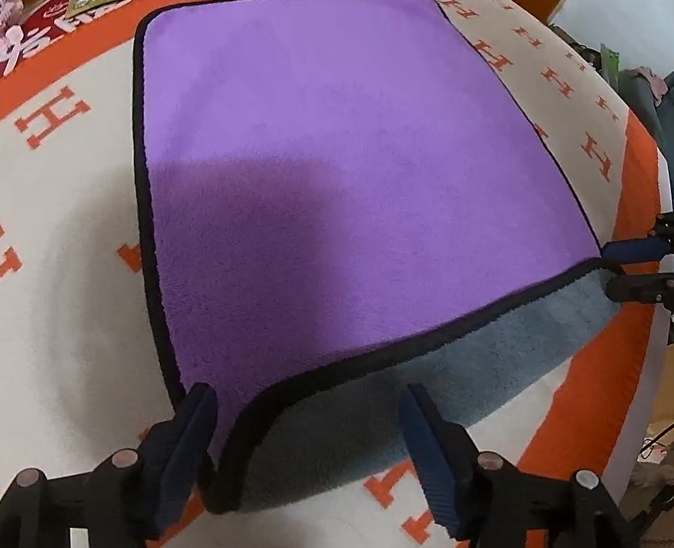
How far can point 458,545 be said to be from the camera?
0.13m

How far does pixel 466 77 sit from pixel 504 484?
286 mm

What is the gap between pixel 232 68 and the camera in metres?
0.19

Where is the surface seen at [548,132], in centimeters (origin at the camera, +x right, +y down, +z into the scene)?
(19.4, -13.0, 26.3)

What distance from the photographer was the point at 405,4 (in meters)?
0.27

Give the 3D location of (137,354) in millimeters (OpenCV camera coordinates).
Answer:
(-81, 32, 126)

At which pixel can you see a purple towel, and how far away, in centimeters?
(335,169), 17.6 centimeters

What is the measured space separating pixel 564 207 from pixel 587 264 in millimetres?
45

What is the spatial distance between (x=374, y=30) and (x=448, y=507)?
30.6cm

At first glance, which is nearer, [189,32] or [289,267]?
[289,267]

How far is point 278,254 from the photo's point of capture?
0.499ft

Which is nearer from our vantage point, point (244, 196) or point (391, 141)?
point (244, 196)

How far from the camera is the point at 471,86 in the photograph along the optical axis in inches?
9.59

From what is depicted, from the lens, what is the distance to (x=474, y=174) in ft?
0.67

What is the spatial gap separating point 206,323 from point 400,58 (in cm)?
23.2

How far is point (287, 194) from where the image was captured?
164 mm

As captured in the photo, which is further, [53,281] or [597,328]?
[597,328]

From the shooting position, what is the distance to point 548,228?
0.21 meters
